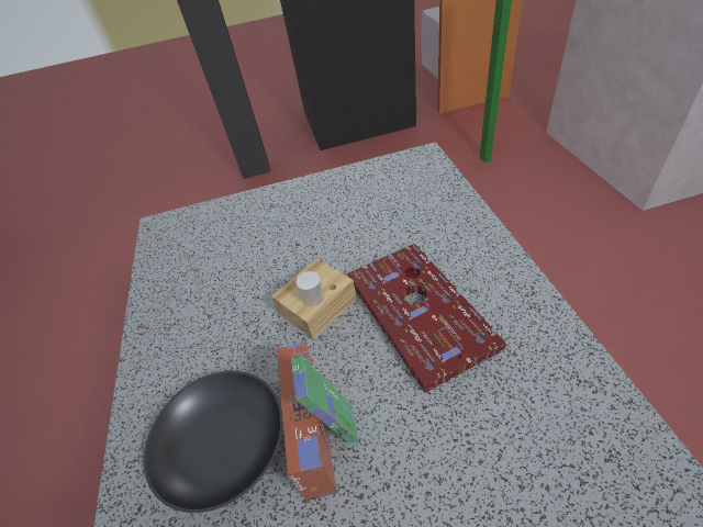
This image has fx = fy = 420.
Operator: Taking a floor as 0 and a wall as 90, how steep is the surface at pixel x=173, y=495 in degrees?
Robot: 47°
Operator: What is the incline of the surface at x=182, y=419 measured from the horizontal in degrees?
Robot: 33°
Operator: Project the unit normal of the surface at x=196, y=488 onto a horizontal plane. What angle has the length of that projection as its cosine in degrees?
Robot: 63°
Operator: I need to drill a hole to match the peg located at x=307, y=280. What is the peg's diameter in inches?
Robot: 1.2 inches
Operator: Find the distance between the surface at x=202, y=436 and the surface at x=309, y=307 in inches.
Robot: 7.5 inches
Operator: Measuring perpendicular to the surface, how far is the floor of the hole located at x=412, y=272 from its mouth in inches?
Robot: 0.4 inches
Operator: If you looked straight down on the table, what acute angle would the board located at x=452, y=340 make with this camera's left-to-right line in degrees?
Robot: 64°
